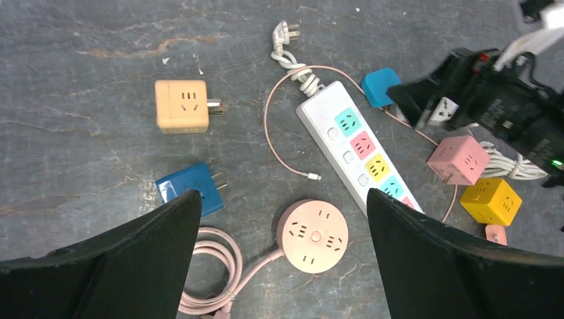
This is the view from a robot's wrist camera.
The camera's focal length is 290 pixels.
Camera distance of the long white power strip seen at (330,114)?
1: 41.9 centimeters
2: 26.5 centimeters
1
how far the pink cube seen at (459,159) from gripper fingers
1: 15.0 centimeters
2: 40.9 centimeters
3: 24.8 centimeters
2
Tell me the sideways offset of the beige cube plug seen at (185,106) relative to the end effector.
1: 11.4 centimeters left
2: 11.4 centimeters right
1
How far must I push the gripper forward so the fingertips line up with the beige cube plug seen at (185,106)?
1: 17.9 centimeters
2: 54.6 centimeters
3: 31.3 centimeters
1
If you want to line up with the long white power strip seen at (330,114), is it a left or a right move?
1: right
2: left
1
